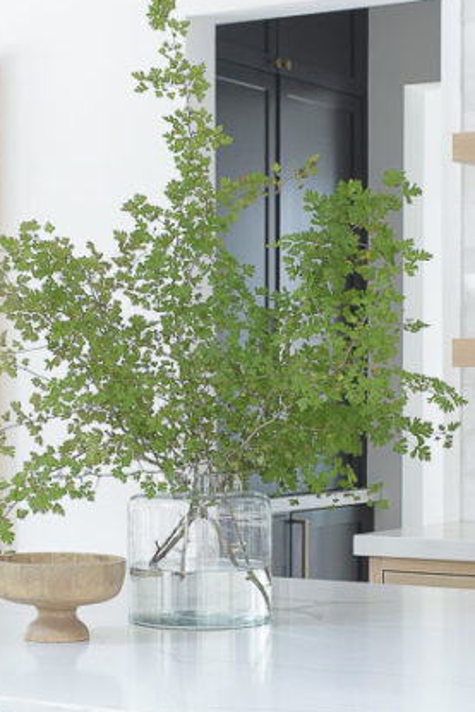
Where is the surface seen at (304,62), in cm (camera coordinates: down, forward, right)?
(-104, 624, 24)

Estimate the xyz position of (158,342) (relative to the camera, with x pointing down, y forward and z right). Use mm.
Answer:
(-19, 2505, -114)

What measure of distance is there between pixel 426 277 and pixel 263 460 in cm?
407

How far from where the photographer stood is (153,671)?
2.12 meters

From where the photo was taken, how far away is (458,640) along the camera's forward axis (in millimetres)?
2358

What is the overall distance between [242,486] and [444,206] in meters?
2.35

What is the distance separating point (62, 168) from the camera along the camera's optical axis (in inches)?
215

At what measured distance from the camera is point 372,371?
2551mm

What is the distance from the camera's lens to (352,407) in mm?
2554

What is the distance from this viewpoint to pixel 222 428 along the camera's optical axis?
8.19 feet

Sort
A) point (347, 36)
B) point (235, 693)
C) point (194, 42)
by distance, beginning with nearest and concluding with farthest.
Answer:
1. point (235, 693)
2. point (194, 42)
3. point (347, 36)

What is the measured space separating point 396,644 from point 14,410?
65 cm

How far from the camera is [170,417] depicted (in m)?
2.47

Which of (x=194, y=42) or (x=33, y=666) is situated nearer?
(x=33, y=666)

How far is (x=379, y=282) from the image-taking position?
2.48 metres

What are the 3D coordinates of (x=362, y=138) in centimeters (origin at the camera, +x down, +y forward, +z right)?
(-84, 673, 48)

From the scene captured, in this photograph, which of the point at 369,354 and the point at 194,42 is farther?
the point at 194,42

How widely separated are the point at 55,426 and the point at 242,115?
4.05 ft

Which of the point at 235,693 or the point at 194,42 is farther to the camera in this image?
the point at 194,42

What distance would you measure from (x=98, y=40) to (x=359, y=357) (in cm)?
312

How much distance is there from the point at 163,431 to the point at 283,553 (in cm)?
339

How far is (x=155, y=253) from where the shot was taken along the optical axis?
2.50 metres

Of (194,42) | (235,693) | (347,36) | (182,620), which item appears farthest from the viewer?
(347,36)
